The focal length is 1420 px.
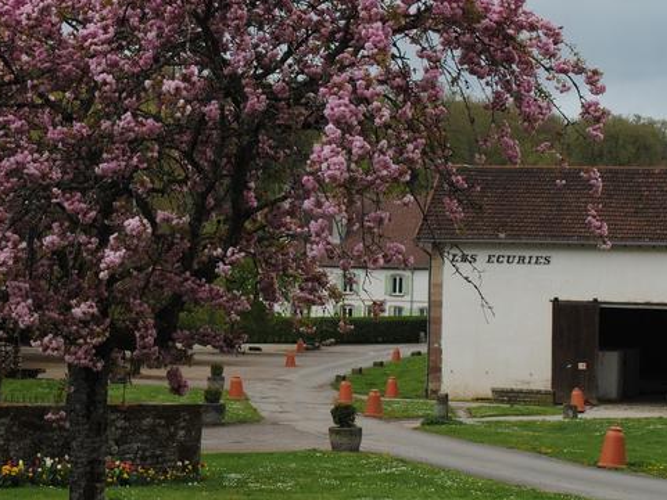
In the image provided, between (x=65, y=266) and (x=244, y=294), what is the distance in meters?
1.94

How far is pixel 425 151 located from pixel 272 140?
1.29 meters

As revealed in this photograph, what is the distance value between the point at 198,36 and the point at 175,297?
219cm

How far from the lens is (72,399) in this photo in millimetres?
12511

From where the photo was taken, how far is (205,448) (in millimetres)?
29251

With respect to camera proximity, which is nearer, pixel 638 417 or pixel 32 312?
pixel 32 312

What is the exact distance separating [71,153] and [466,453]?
18.8m

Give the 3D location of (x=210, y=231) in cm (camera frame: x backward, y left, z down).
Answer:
(-1260, 110, -16)

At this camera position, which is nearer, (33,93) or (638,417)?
(33,93)

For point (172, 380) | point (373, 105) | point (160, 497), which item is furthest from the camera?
point (160, 497)

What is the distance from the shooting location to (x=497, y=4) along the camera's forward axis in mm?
11528

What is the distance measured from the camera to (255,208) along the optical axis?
12.1 meters

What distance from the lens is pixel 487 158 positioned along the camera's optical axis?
40.9 ft

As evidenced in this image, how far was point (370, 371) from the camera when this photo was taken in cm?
5618

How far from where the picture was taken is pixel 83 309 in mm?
10949

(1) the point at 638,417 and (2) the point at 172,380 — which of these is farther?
(1) the point at 638,417

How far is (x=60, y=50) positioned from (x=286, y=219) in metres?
2.44

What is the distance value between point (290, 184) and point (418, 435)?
70.2 ft

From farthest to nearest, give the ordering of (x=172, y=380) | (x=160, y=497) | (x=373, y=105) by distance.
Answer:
(x=160, y=497), (x=172, y=380), (x=373, y=105)

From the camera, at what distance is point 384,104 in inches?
459

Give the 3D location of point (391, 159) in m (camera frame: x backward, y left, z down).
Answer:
(-10.82, -0.44, -0.69)

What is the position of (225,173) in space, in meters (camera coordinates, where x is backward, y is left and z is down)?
(-12.03, 0.92, -0.65)

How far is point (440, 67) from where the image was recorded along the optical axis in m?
11.8
